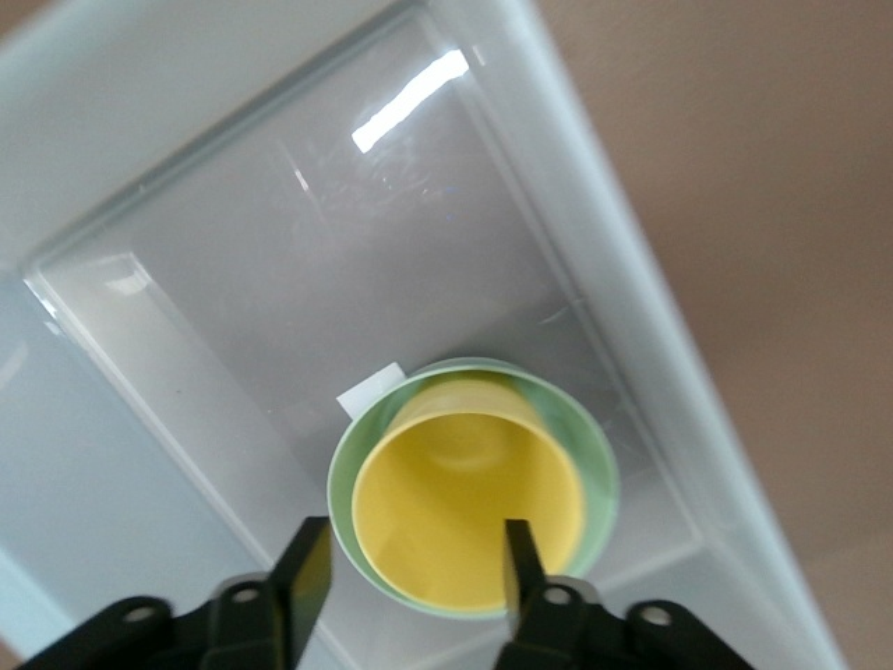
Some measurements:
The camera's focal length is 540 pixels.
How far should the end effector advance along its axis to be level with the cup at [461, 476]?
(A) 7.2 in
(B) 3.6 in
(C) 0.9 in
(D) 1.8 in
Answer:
B
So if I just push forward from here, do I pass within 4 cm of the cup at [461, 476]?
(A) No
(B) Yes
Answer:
B
